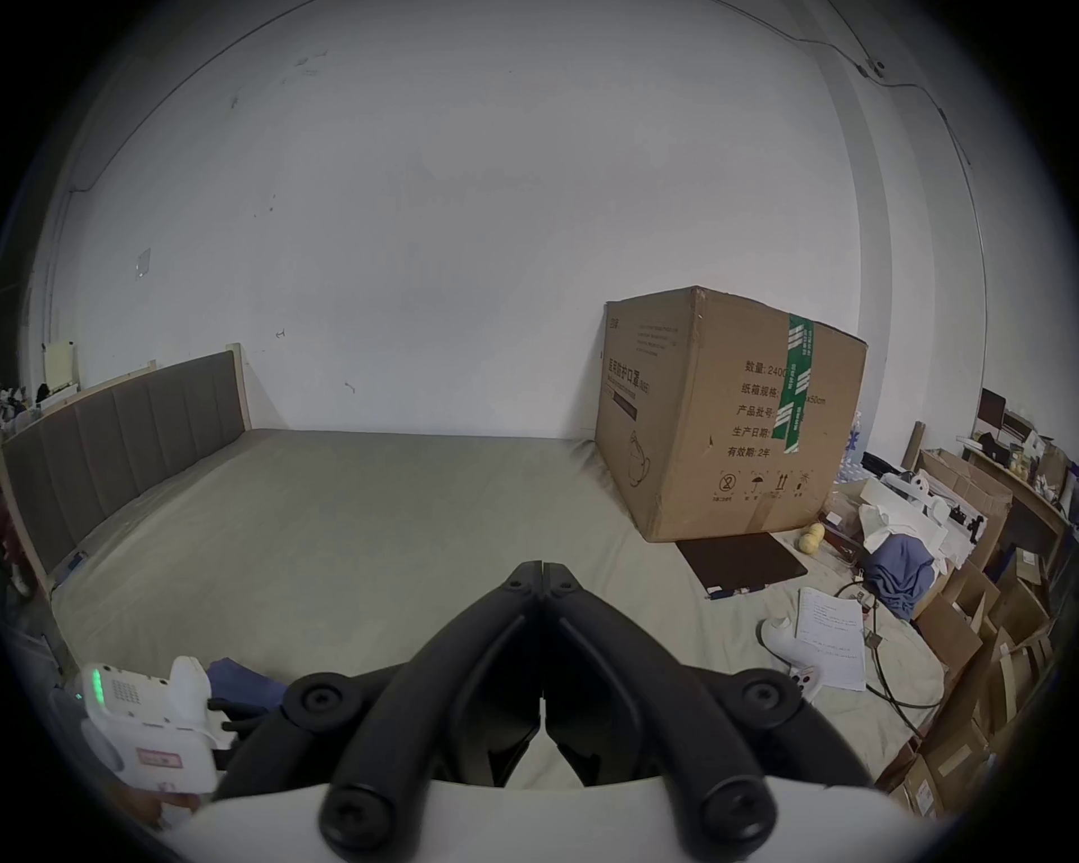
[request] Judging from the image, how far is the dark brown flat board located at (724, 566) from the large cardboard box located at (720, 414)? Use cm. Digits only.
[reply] 29.4
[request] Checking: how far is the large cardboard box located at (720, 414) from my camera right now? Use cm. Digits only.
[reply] 51.6
